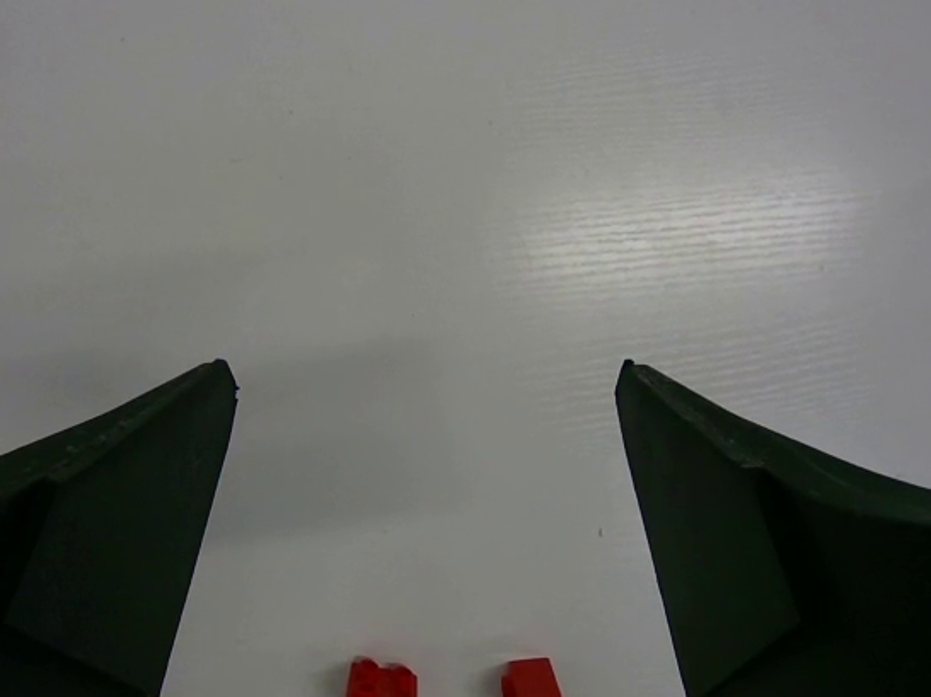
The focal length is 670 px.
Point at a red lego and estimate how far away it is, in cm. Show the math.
Position in the image: (536, 672)
Edges: (502, 681), (556, 681)
Size in the image = 556 − 502 = 54 px
True size ≈ 2.5 cm
Distance = focal length × true size / size in the image = 670 × 2.5 / 54 = 31.0 cm
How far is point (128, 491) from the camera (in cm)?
10.2
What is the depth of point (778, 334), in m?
0.312
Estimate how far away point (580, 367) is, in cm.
30.7
